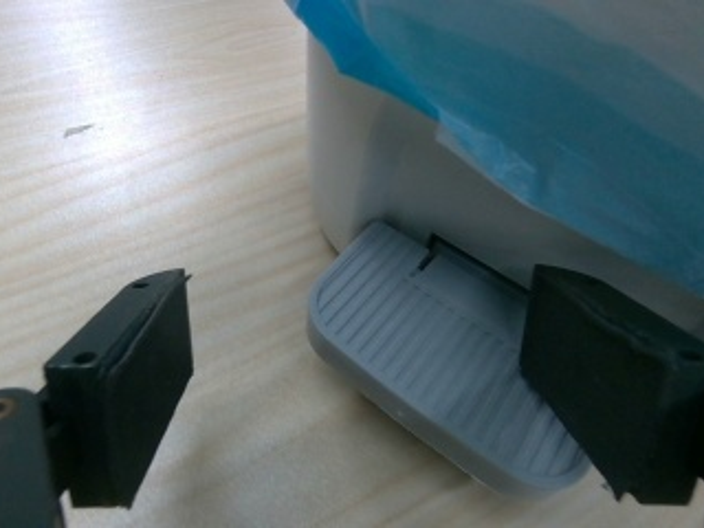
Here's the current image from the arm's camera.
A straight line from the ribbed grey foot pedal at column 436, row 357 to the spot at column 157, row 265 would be 3.6 inches long.
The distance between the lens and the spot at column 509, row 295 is 4.8 inches.
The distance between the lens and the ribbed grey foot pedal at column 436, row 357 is 4.5 inches.
